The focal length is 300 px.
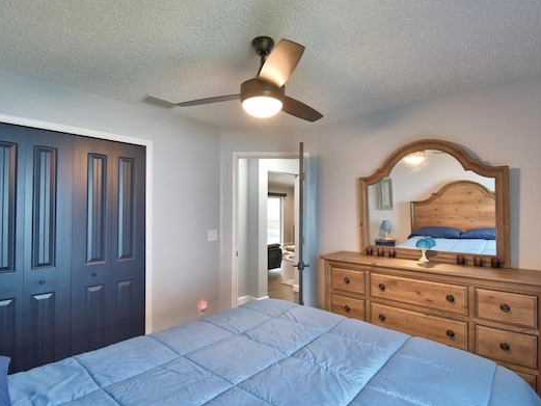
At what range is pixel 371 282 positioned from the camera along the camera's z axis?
8.29ft

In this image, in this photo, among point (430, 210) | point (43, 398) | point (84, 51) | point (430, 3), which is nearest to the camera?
point (43, 398)

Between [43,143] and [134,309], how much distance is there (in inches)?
61.1

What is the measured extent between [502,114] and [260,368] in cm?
251

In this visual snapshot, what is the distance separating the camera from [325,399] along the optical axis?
3.40 feet

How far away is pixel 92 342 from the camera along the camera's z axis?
2386 mm

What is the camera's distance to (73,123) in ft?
7.57

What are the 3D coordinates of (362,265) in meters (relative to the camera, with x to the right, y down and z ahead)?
(0.79, 0.54, 2.57)

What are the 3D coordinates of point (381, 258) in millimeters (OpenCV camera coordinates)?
(1022, 510, 2763)

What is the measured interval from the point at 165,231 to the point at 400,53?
240 centimetres

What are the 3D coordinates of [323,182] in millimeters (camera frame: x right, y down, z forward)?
(593, -232, 3364)

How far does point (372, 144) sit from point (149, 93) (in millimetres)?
2123

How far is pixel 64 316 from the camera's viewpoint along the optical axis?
7.32 feet

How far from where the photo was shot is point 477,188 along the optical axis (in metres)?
2.39

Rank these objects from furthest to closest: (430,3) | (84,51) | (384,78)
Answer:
(384,78), (84,51), (430,3)

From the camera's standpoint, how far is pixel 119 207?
2558 millimetres

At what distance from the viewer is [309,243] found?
335 centimetres

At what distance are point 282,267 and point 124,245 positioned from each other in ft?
16.2

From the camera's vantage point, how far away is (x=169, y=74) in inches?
81.8

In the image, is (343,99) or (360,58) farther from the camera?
(343,99)

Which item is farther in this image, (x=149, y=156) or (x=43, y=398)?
(x=149, y=156)

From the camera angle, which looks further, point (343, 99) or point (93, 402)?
point (343, 99)

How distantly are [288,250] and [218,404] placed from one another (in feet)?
22.5
